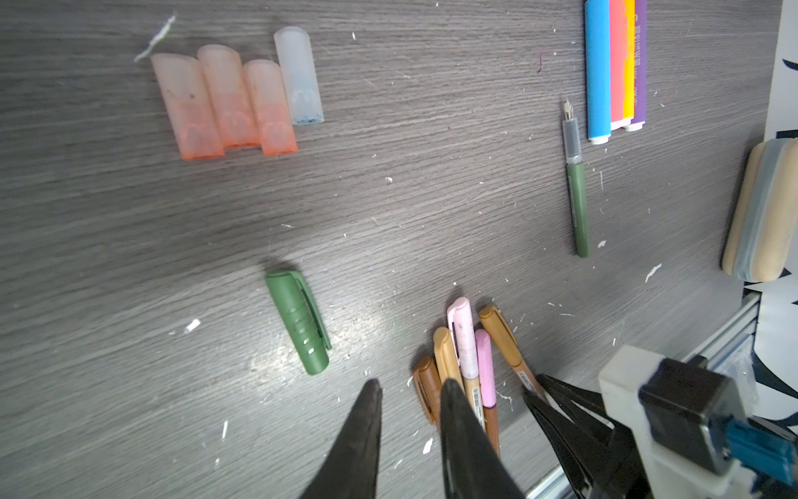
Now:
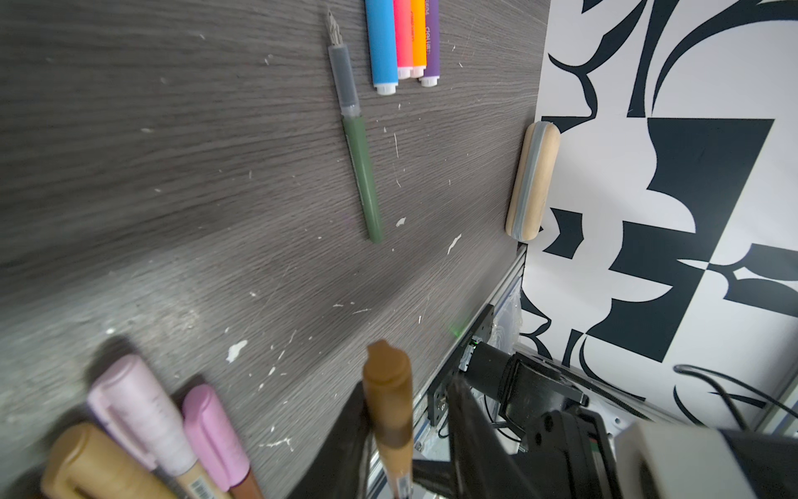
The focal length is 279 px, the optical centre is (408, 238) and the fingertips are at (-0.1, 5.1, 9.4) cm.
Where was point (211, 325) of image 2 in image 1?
[487, 294]
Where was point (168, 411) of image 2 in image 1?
[472, 336]
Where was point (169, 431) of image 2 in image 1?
[471, 348]
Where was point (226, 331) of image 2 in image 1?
[492, 300]
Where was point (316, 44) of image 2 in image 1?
[555, 121]
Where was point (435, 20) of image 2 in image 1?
[643, 78]
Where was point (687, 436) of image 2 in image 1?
out of view
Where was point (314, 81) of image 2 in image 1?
[552, 144]
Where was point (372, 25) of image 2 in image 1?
[591, 99]
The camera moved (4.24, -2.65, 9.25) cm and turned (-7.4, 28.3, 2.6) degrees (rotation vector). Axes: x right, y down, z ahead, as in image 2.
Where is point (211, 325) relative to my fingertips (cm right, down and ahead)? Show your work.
In image 1: (487, 294)
Lens distortion: small
Without the rotation = (487, 294) rotated by (7.4, -28.3, -2.6) degrees = (347, 256)
Parallax in x = 347 - 211 = 136 px
Pixels from centre = 347 - 408 = -61 px
Depth = (focal length × move right - pixels from centre × move ahead) / parallax = (279 × 4.24 - (-61) × 9.25) / 136 = (1182.96 - (-564.25)) / 136 = 1747.21 / 136 = 12.8 cm
Right of the camera ≈ -9.1 cm
Down from the camera ≈ 3.8 cm
Offset = (right, down, depth) - fingertips = (-9.1, 3.8, 12.8) - (-0.1, 5.1, 9.4) = (-9.0, -1.3, 3.4) cm
Between the fingers? no
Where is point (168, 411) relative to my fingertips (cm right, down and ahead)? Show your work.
In image 1: (472, 336)
Lens distortion: small
Without the rotation = (472, 336) rotated by (7.4, -28.3, -2.6) degrees = (335, 297)
Parallax in x = 335 - 168 = 167 px
Pixels from centre = 335 - 408 = -73 px
Depth = (focal length × move right - pixels from centre × move ahead) / parallax = (279 × 4.24 - (-73) × 9.25) / 167 = (1182.96 - (-675.25)) / 167 = 1858.21 / 167 = 11.1 cm
Right of the camera ≈ -9.6 cm
Down from the camera ≈ 6.5 cm
Offset = (right, down, depth) - fingertips = (-9.6, 6.5, 11.1) - (-0.1, 5.1, 9.4) = (-9.5, 1.4, 1.7) cm
Between the fingers? no
